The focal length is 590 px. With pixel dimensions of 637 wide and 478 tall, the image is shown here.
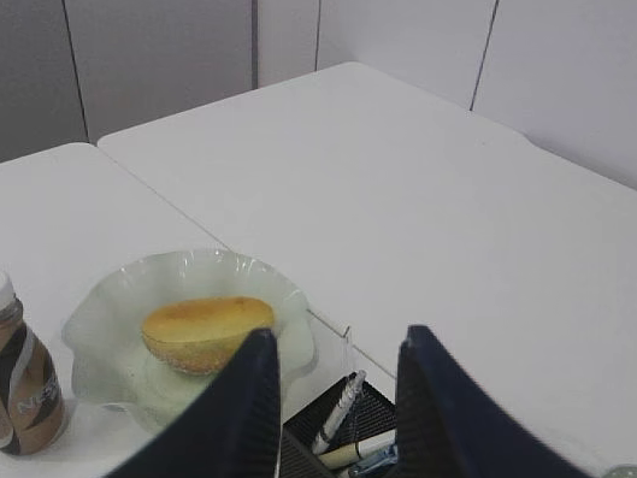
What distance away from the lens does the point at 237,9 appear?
1.38 meters

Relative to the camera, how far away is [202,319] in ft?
1.77

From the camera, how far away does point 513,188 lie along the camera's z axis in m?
0.90

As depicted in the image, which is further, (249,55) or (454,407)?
(249,55)

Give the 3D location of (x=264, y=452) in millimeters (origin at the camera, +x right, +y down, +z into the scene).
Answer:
(-9, 35, 99)

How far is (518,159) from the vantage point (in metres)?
0.97

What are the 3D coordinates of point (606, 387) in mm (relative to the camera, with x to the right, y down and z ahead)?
(294, 151, 602)

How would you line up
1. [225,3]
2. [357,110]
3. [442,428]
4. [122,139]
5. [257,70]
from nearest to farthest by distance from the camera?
[442,428] < [122,139] < [357,110] < [225,3] < [257,70]

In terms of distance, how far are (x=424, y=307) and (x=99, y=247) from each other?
1.264 feet

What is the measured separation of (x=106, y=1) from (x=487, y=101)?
793 mm

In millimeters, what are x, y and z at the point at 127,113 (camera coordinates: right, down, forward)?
(-442, -291, 1384)

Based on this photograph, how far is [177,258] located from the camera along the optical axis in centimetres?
62.4

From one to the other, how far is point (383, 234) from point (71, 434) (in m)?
0.43

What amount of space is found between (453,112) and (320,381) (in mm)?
686

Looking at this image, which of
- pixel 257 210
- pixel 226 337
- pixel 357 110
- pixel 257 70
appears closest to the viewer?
pixel 226 337

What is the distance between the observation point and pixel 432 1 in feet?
3.47

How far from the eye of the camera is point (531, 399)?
1.910 feet

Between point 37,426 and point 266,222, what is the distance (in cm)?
37.2

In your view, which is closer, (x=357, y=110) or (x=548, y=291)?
(x=548, y=291)

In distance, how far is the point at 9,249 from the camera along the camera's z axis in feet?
2.27

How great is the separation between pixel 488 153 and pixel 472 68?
7.31 inches

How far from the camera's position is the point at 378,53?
119.7cm

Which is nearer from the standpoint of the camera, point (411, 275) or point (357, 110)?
point (411, 275)
